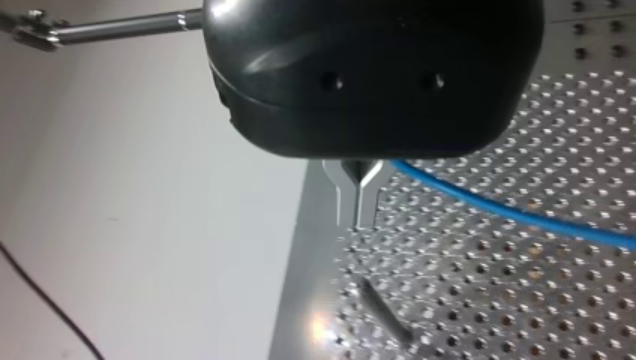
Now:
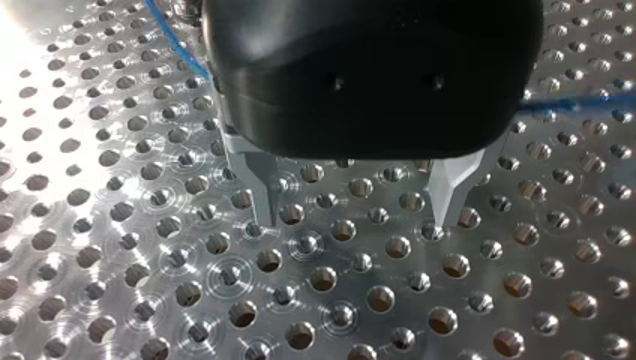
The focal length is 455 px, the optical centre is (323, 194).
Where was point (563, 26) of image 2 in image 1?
out of view
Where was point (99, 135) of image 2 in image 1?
out of view
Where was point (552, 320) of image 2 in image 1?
out of view
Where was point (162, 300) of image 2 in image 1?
out of view
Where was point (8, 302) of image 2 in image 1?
out of view
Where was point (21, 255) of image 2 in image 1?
out of view
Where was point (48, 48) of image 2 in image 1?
out of view
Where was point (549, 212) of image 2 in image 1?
out of view
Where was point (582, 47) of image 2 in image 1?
out of view
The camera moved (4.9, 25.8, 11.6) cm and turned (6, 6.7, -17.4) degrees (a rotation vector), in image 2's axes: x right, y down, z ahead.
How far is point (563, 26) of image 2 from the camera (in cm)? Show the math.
In image 1: out of view, so can't triangulate
Depth: about 22.4 cm
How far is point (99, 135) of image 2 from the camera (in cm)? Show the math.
In image 1: out of view, so can't triangulate
Depth: about 19.5 cm
